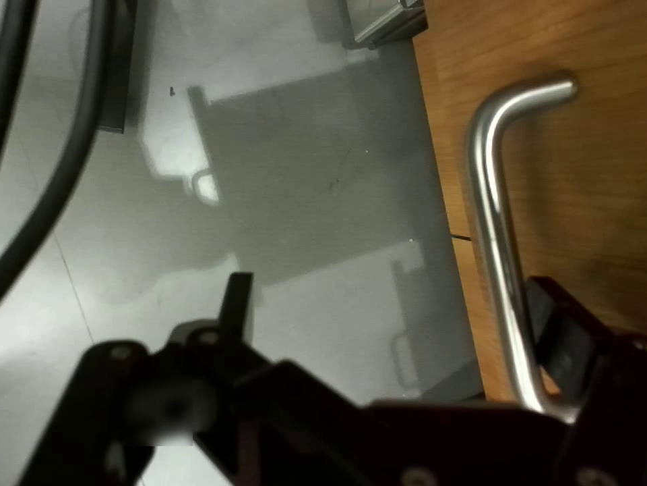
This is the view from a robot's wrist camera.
1. How far away from the viewer does the spot at pixel (220, 23) sit? Roughly is fine.
87 centimetres
2. Quick one: depth of the floor near (300, 189)? Roughly is fine.
96 centimetres
